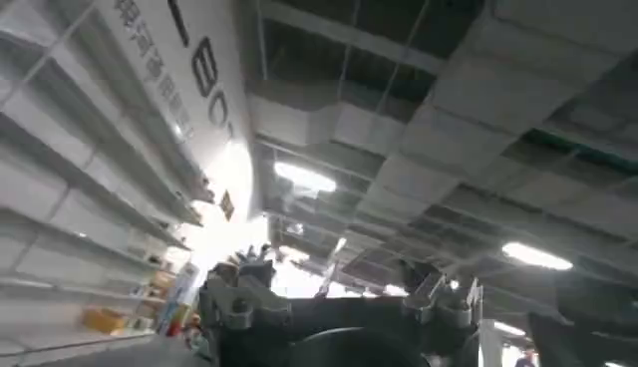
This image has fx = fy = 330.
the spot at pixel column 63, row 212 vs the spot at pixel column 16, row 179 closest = spot at pixel column 16, row 179
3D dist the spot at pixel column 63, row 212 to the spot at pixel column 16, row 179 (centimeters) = 42
